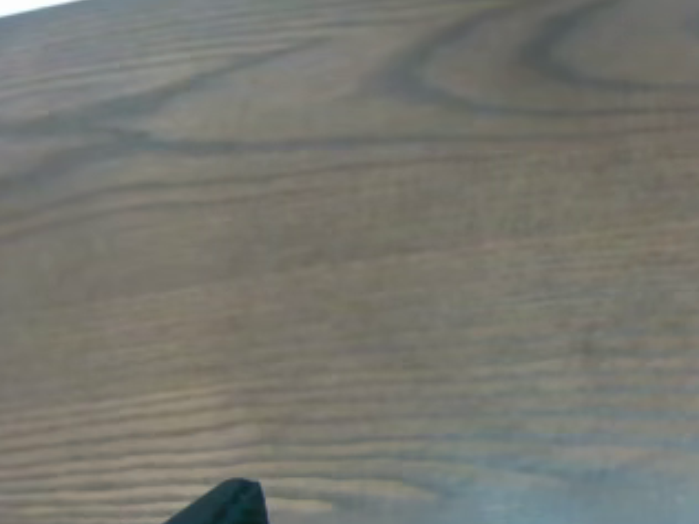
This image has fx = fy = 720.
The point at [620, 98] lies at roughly 0.41 m from the camera.
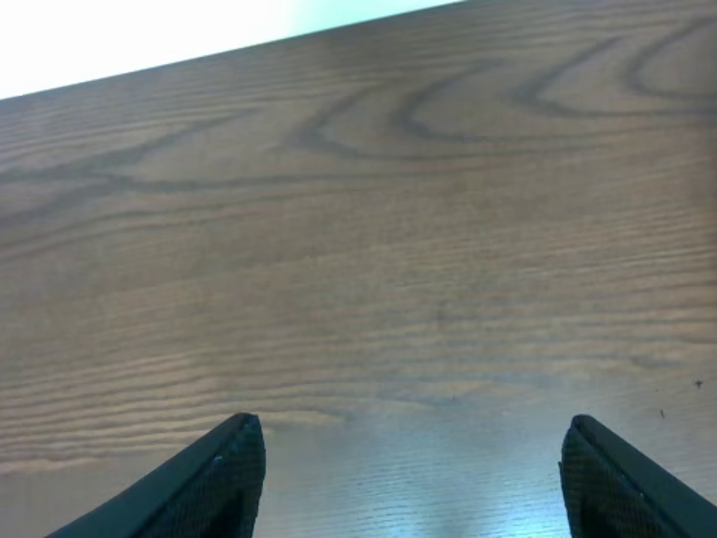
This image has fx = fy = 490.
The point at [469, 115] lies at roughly 0.42 m from the camera.
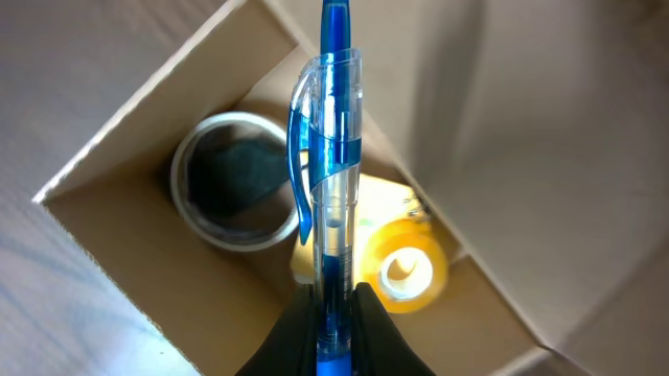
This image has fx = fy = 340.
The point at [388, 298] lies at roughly 0.21 m from the camera.
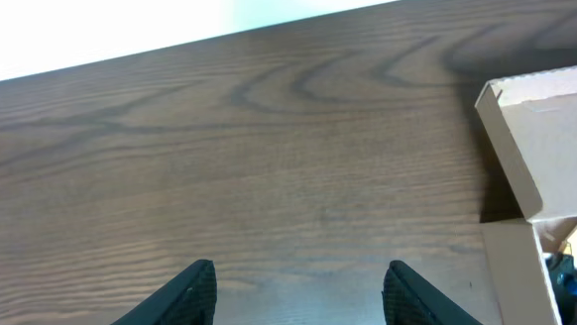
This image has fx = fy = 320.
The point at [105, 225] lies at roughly 0.44 m from the camera.
